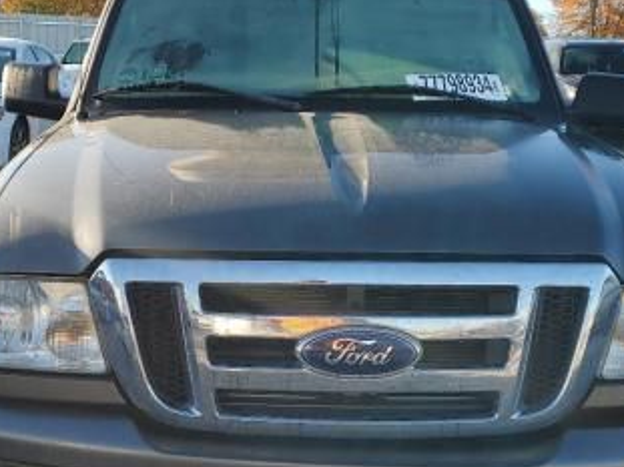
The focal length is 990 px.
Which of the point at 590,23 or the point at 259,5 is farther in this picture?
the point at 590,23

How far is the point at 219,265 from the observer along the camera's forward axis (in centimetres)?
196

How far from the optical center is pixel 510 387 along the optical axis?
1995 millimetres

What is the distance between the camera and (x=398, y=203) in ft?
6.99

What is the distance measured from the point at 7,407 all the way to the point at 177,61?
1645 millimetres

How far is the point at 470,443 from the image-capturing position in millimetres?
1996

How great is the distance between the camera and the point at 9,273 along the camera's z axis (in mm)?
2052

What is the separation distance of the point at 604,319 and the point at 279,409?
69 cm

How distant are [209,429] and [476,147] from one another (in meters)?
1.11

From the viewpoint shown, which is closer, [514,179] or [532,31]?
[514,179]

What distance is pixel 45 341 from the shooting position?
2022mm

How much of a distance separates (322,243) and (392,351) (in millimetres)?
258

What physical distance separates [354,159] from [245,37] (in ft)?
3.59

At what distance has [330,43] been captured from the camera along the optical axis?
336cm

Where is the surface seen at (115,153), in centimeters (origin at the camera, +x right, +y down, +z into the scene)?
(-50, -20, 254)

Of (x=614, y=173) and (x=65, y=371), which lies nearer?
(x=65, y=371)

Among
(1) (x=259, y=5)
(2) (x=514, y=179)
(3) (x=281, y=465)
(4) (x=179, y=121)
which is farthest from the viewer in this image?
(1) (x=259, y=5)

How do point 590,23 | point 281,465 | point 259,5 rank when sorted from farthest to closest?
point 590,23 → point 259,5 → point 281,465

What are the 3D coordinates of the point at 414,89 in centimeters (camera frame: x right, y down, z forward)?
(32, -46, 319)

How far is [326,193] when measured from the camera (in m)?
2.17

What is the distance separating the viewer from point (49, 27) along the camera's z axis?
35042 millimetres

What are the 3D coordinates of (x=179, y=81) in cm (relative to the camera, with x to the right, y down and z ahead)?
(-43, -49, 324)

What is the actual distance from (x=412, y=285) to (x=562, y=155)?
0.87 meters
